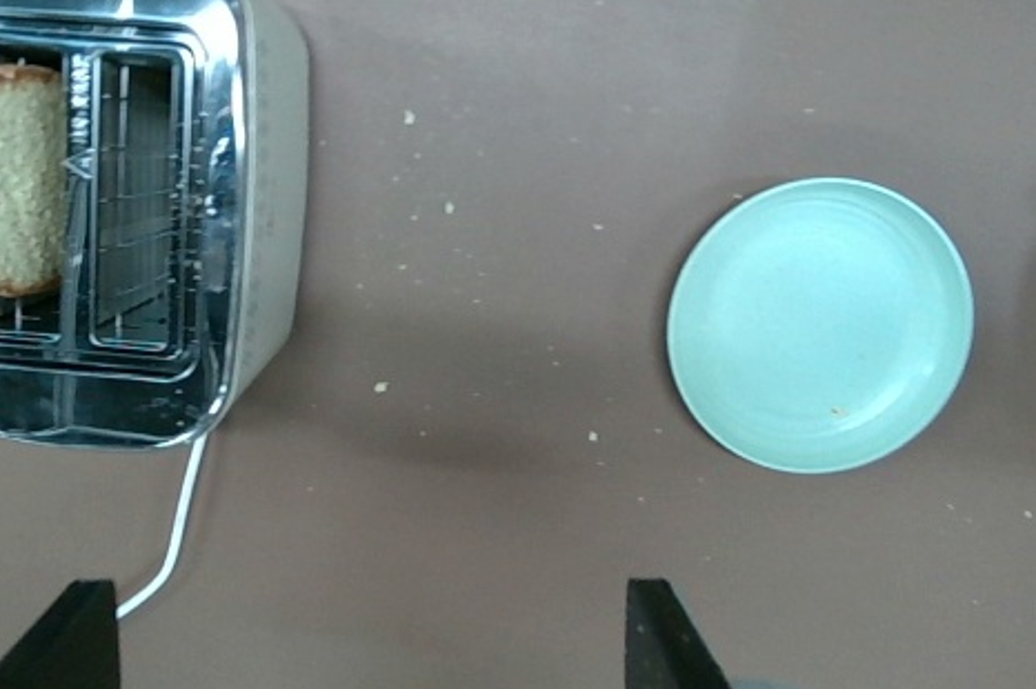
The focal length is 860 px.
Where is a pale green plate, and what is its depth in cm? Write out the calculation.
Location: (819, 323)
Edges: (668, 325), (972, 325)
Apparent size = 972 - 668 = 304 px
Physical size: about 19.9 cm
Distance from the camera = focal length * physical size / apparent size = 860 * 19.9 / 304 = 56.3 cm
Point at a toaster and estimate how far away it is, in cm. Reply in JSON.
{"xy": [256, 127], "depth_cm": 40.9}
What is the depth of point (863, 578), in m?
0.61
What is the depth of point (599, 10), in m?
0.55
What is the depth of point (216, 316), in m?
0.41
